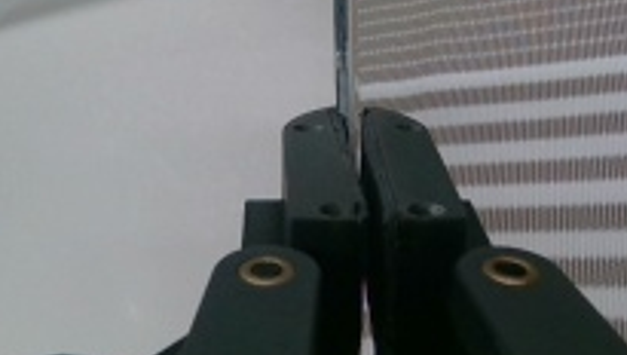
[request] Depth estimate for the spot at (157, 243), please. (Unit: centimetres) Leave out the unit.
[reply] 16.3
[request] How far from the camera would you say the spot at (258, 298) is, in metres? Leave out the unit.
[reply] 0.065
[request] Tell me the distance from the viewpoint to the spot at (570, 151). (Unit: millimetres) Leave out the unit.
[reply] 264
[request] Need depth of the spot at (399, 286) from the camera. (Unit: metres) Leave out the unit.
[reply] 0.077
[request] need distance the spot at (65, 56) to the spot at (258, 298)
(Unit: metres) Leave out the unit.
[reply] 0.147
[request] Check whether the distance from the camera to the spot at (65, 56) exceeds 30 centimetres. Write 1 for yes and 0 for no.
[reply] 0
